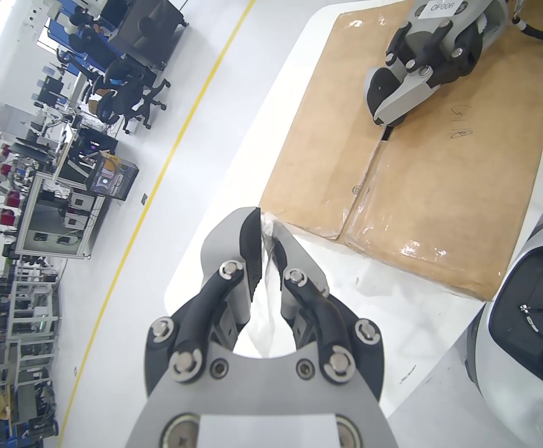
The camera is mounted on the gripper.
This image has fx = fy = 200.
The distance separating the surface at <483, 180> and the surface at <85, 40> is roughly 11 feet.
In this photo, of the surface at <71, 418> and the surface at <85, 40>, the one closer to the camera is the surface at <85, 40>.
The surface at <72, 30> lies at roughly 7 feet from the camera.
